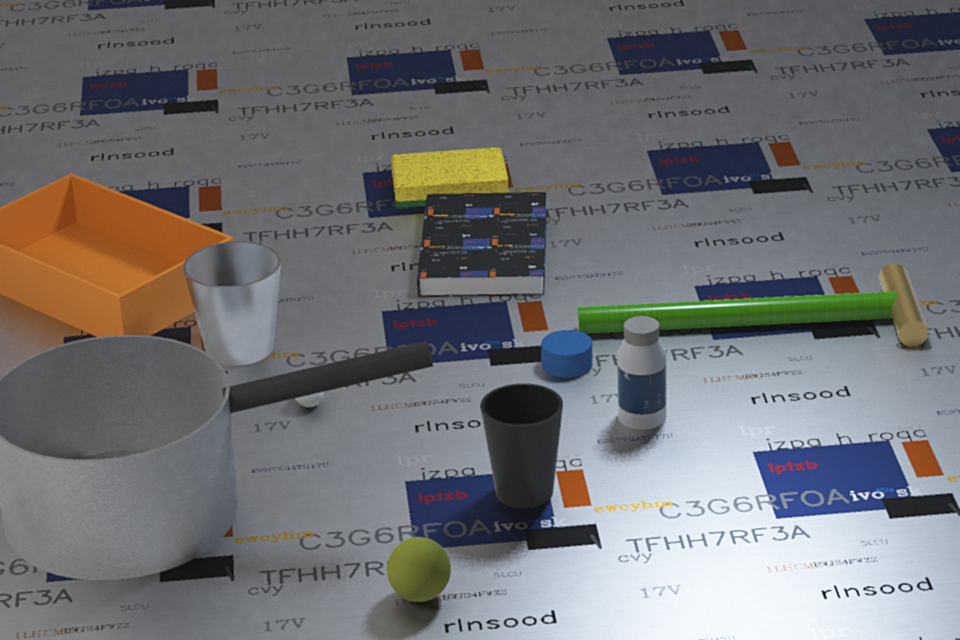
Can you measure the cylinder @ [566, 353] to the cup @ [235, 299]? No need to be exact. About 1 ft.
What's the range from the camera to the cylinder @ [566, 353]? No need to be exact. About 8 ft.
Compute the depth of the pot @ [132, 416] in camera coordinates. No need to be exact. About 8 ft.
